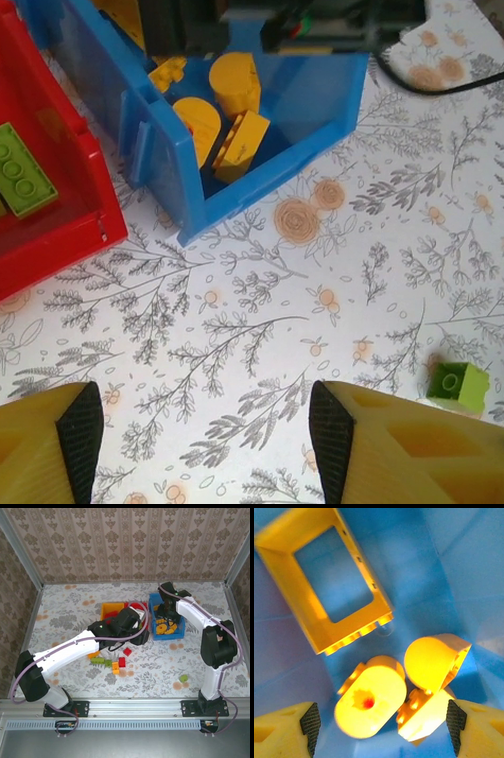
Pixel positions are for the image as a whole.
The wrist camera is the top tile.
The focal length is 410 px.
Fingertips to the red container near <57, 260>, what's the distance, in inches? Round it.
7 inches.

